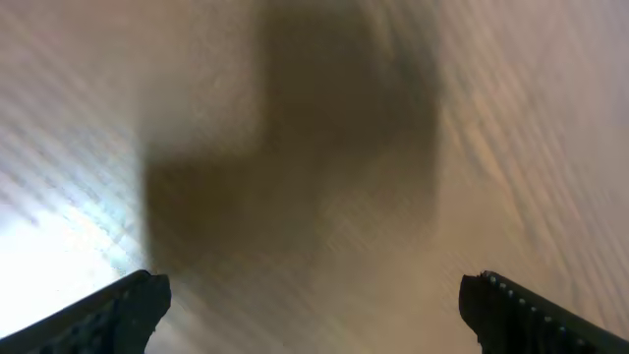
From the surface at x=66, y=111, how far is the surface at x=568, y=188? Report lengths in mm. A rough figure will do. Use a full sentence.
In the real scene, the surface at x=66, y=111 and the surface at x=568, y=188 are separated by 325 mm, point to point.

i need the depth for the surface at x=543, y=18
Report lengths in mm. A rough figure will do. Use a full sentence.
Measured from the camera, the surface at x=543, y=18 is 225 mm away.

Say the depth of the surface at x=265, y=246. Report lengths in mm. A rough figure will do. Use a full sentence.
From where the picture was taken, the surface at x=265, y=246 is about 163 mm away.

